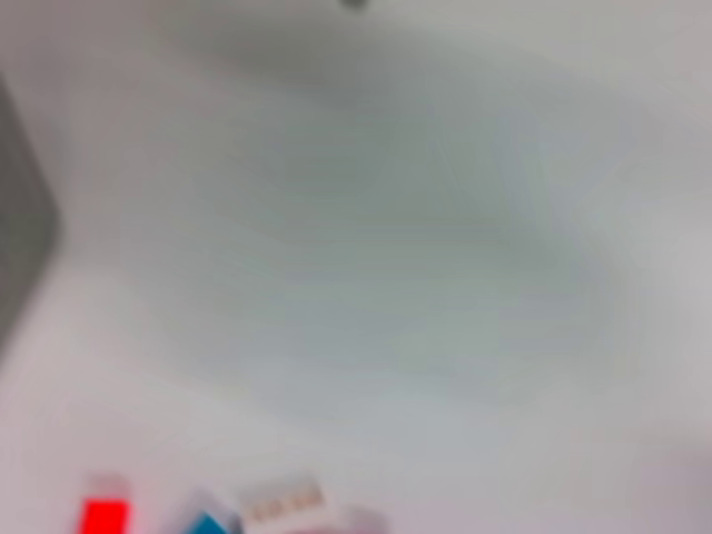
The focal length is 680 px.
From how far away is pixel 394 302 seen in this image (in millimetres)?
305

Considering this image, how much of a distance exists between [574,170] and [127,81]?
22.9 centimetres

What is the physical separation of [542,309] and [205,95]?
0.640ft

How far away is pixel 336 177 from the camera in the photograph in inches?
12.98

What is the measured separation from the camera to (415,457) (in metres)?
0.278

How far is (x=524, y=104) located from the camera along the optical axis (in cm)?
36.2

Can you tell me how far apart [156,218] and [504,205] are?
166 mm

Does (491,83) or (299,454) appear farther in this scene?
(491,83)

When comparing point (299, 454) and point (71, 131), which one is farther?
point (71, 131)

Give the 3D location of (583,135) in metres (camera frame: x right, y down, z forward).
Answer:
(0.123, -0.071, 0.357)

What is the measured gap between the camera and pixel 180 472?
0.264 metres

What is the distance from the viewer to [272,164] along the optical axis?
32.8 cm

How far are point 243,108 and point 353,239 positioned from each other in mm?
90

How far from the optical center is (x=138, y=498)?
25.9 centimetres

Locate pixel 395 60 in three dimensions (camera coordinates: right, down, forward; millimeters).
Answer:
(25, -113, 365)

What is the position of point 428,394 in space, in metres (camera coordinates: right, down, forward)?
(0.034, 0.053, 0.289)

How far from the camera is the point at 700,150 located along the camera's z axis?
36.1cm

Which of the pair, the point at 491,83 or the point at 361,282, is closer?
the point at 361,282

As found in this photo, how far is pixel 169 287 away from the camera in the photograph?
11.61 inches

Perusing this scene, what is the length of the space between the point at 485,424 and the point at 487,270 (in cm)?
7.2

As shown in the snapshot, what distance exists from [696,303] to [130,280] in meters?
0.260
